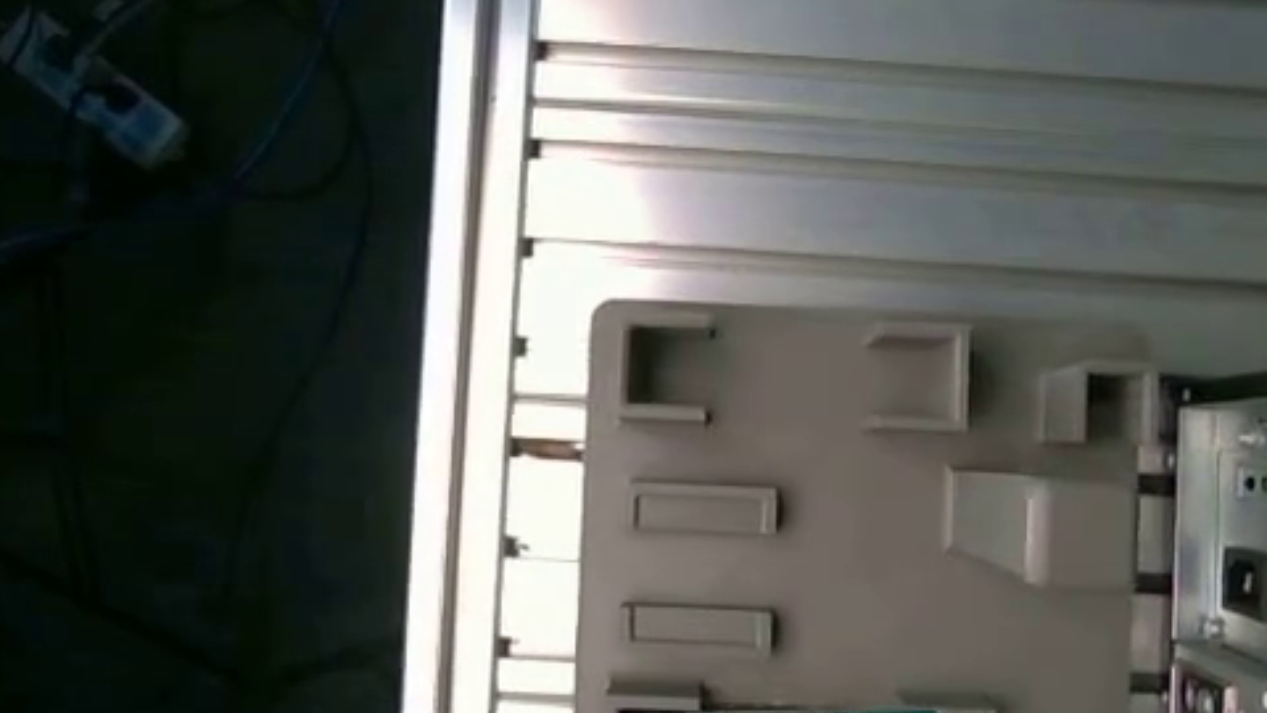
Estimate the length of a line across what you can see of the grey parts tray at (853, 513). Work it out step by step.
Real size ≈ 23.1 cm
Opposite edges: (582, 570), (1162, 600)
Size in pixels = √((1162 - 582)² + (600 - 570)²) = 581 px
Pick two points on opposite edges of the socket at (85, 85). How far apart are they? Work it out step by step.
Real size ≈ 24.6 cm
Opposite edges: (9, 26), (178, 158)
Size in pixels = √((178 - 9)² + (158 - 26)²) = 214 px
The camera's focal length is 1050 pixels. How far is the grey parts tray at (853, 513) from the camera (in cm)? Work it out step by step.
Depth = focal length · real size / size in pixels = 1050 · 23.1 / 581 = 41.7 cm
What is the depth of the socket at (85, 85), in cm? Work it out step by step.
Depth = focal length · real size / size in pixels = 1050 · 24.6 / 214 = 120.7 cm
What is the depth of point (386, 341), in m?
1.238
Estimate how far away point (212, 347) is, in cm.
122.5
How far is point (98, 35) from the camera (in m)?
1.227
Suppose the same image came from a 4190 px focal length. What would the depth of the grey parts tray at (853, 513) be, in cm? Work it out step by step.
Depth = focal length · real size / size in pixels = 4190 · 23.1 / 581 = 166.6 cm
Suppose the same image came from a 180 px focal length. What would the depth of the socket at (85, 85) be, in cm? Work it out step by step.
Depth = focal length · real size / size in pixels = 180 · 24.6 / 214 = 20.7 cm
